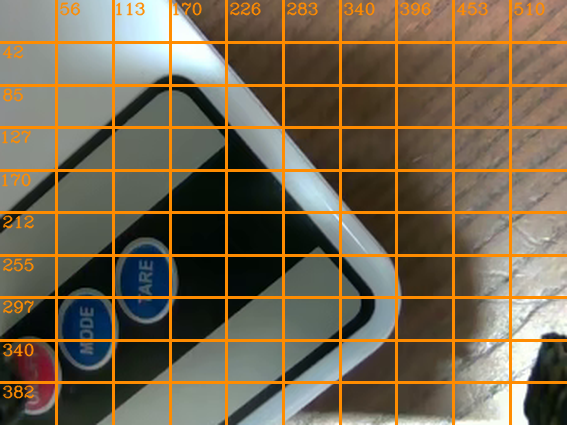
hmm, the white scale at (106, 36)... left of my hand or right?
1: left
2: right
1

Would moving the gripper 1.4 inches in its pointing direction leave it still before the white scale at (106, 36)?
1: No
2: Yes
1

